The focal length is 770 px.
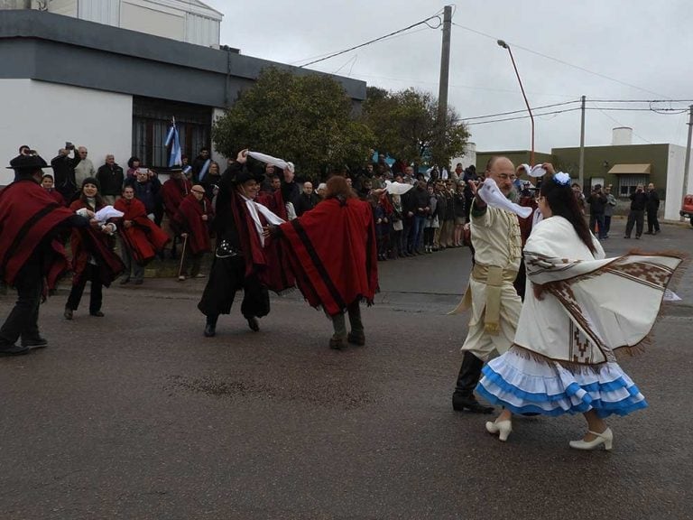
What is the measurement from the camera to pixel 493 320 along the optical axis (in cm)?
539

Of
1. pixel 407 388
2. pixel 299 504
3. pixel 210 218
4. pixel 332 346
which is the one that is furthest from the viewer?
pixel 210 218

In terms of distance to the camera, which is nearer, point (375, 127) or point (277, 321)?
point (277, 321)

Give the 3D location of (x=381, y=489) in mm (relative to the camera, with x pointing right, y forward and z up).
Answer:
(193, 4258, -1273)

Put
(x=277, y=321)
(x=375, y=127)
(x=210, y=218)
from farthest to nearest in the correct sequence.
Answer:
(x=375, y=127)
(x=210, y=218)
(x=277, y=321)

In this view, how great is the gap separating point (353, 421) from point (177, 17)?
862 inches

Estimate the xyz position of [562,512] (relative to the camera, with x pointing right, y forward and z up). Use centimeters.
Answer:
(112, 399, -131)

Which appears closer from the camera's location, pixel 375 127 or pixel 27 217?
pixel 27 217

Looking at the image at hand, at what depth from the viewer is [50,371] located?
682cm

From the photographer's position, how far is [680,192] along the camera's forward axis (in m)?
50.0

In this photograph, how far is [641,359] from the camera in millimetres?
7633

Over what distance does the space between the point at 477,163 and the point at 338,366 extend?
49.8 meters

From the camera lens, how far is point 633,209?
24.3 meters

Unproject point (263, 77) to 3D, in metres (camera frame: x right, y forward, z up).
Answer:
(-2.08, 19.11, 4.55)

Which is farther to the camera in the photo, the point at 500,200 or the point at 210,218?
the point at 210,218

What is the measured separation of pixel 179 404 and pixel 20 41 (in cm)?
1392

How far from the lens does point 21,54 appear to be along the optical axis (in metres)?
17.0

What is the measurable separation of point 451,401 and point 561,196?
196 cm

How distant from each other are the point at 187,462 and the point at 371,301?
3.76 m

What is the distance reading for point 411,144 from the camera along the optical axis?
79.6ft

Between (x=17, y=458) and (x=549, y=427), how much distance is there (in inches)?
138

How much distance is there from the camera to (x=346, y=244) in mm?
7953

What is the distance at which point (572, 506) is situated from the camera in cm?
406
